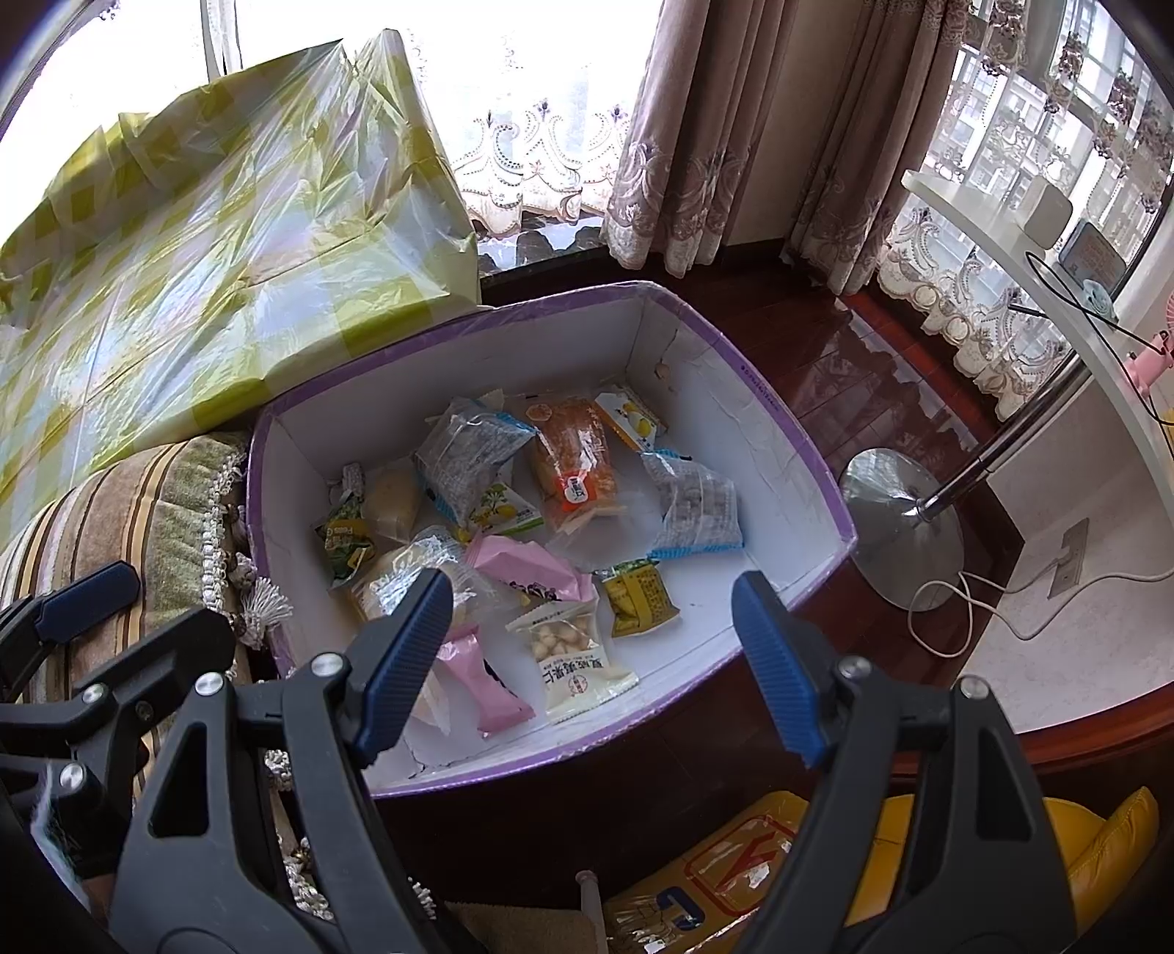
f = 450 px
Input: depth from camera for the orange bread packet @ <577, 462>
Measure in cm. No need to be exact.
Output: around 31cm
Input: Can I get the width of the pink wrapper in cm? No need to be exact.
Output: around 3cm
Input: I'm wondering how far the small yellow packet @ <637, 594> is from the orange bread packet @ <577, 462>. Measure in cm. No need to be exact.
Output: around 10cm
Input: What is the longest measurement of the pink wrapper in cm? No need to be exact.
Output: around 8cm
